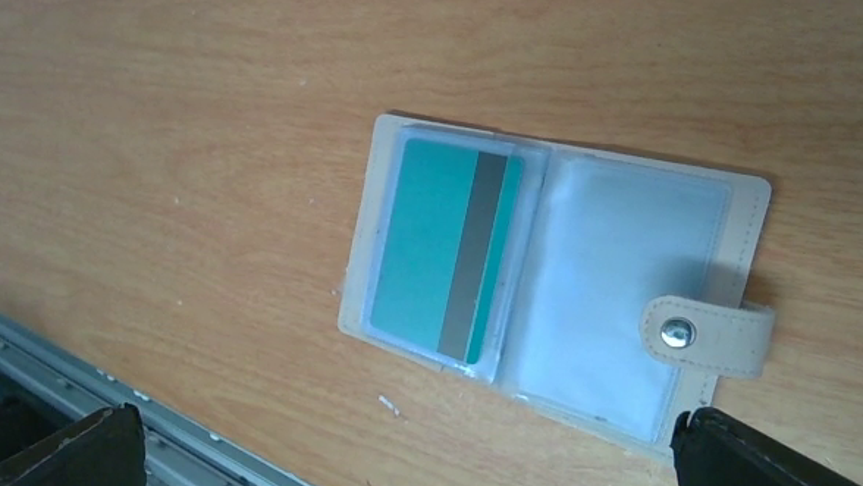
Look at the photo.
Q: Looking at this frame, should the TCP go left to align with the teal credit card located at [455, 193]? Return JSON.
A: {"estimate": false}
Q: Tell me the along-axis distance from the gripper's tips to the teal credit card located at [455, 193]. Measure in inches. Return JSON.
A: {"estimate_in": 5.9}
